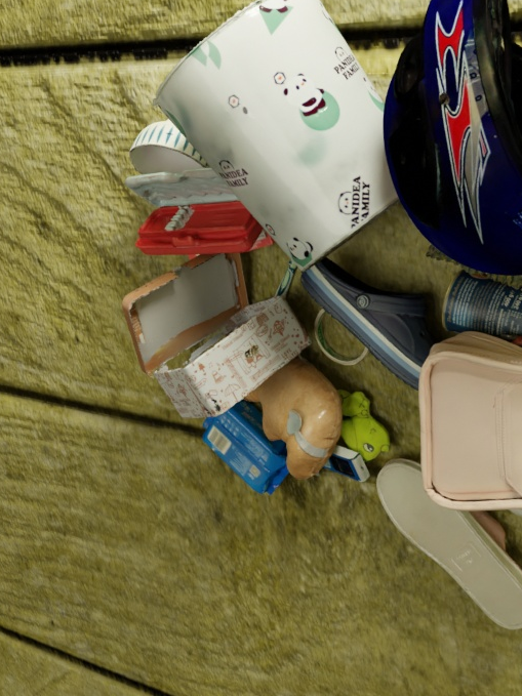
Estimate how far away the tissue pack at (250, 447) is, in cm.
137.8
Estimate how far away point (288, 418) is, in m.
1.252
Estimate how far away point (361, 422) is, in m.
1.259
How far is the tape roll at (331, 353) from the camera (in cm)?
124.9
